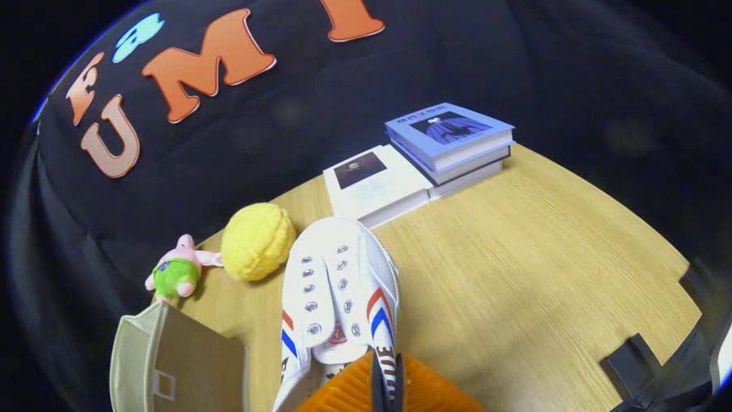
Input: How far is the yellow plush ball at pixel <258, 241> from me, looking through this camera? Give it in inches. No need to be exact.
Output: Close to 16 in.
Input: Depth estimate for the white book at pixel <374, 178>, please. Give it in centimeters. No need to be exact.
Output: Maybe 52 cm.
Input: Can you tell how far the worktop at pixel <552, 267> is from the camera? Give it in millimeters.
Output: Somewhere near 244 mm.
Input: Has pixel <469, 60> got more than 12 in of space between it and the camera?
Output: Yes.
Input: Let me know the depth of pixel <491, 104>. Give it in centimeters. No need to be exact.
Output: 73 cm or so.
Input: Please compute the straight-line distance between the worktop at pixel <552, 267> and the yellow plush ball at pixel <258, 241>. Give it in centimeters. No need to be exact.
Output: Estimated: 42 cm.
